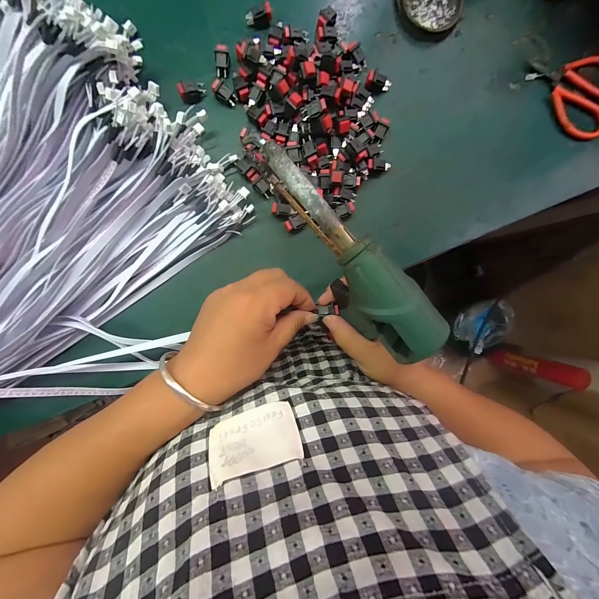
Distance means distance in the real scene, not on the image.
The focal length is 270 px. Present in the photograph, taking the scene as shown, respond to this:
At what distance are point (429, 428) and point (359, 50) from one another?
0.35m

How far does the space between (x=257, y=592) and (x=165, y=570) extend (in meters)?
0.05

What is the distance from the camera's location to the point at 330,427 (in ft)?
0.58

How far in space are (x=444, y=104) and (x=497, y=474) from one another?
0.35m

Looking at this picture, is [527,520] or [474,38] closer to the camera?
[527,520]

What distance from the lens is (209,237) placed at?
26.4 cm

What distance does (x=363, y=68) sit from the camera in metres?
0.28

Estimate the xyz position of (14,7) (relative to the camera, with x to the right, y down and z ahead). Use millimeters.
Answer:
(-228, -234, 212)

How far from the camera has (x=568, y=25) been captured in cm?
30.0

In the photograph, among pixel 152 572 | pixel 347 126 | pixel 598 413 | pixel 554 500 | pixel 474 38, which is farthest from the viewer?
pixel 598 413

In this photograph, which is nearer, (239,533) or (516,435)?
(239,533)

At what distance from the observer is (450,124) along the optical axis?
0.29 m

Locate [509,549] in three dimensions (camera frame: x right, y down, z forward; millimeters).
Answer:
(102, 121, 129)

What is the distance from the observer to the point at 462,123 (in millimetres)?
294

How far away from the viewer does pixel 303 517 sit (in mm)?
142

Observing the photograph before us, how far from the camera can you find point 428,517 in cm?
13.8

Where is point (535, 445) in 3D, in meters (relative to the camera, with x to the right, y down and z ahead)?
(0.235, 0.146, 0.264)

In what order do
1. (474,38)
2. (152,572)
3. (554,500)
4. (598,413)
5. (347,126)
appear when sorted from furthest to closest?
(598,413)
(474,38)
(347,126)
(554,500)
(152,572)

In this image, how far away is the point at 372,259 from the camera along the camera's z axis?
0.542 feet

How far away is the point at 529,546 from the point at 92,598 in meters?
0.21

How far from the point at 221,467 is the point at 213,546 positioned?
0.115 feet

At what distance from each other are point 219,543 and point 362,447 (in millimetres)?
90

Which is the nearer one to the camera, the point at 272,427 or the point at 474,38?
the point at 272,427
